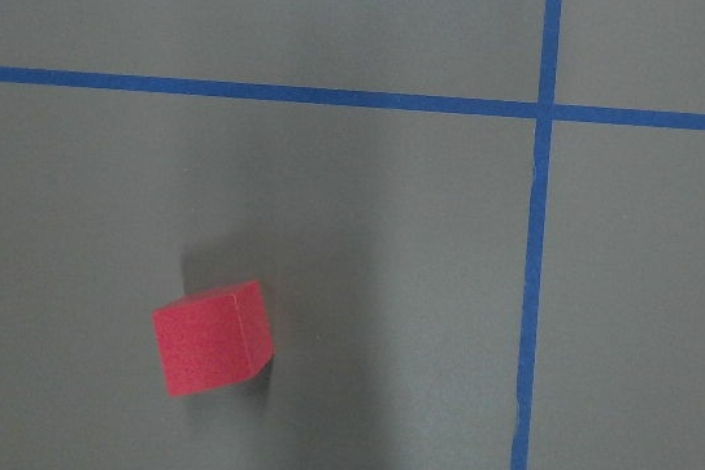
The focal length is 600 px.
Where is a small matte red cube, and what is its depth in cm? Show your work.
Pixel: (213, 333)
Opposite edges: (160, 350), (269, 326)
Size in the image = √((269 - 160)² + (350 - 326)²) = 112 px
Physical size ≈ 6.7 cm
Distance from the camera = focal length · physical size / size in the image = 600 · 6.7 / 112 = 35.9 cm
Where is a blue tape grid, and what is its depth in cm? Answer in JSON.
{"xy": [544, 112], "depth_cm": 38.3}
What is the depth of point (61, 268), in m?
0.398
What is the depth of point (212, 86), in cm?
39.4
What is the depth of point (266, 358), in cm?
37.0
